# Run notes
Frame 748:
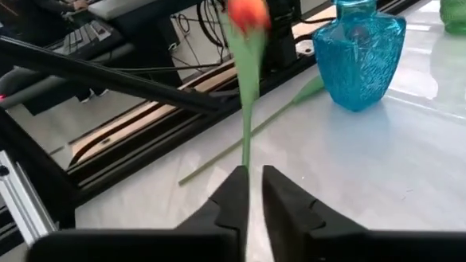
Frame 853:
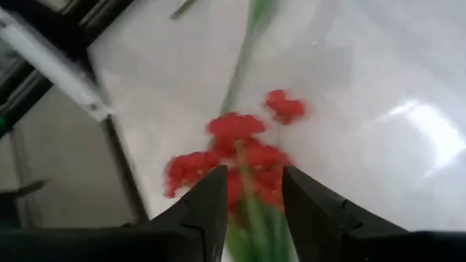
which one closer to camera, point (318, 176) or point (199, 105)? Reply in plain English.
Point (318, 176) and point (199, 105) differ in depth, and the closer of them is point (318, 176).
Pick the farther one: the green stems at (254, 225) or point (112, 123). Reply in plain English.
As for the green stems at (254, 225) and point (112, 123), the farther away is point (112, 123).
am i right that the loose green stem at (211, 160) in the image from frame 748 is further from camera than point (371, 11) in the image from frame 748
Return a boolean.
true
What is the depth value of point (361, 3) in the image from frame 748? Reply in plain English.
Seen from the camera, point (361, 3) in the image from frame 748 lies at a depth of 0.244m.
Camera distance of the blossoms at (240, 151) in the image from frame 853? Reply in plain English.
Seen from the camera, the blossoms at (240, 151) in the image from frame 853 lies at a depth of 0.191m.
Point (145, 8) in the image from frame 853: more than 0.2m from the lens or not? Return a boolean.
true
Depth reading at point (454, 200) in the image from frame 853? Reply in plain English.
Looking through the camera, point (454, 200) in the image from frame 853 is about 0.157m away.
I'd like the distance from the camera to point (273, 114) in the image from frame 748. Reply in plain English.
Point (273, 114) in the image from frame 748 sits 0.344m from the camera.
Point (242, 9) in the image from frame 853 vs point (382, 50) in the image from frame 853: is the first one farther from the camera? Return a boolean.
true
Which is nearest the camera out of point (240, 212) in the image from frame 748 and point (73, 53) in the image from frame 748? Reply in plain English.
Weighing point (240, 212) in the image from frame 748 against point (73, 53) in the image from frame 748 for camera distance, the nearer is point (240, 212) in the image from frame 748.
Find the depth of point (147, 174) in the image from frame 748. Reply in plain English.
Relative to the camera, point (147, 174) in the image from frame 748 sits at a depth of 0.326m.
